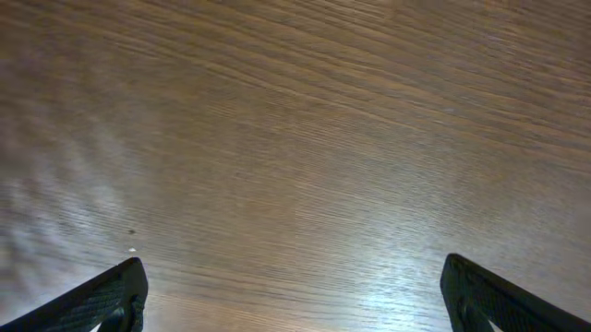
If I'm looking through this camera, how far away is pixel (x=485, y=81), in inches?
6.7 in
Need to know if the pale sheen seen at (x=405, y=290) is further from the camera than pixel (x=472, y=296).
yes
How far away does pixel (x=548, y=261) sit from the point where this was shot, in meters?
0.216 m
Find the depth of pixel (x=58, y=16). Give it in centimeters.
16.3 cm
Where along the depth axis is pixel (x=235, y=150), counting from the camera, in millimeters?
190 mm
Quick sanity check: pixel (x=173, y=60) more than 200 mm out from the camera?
no
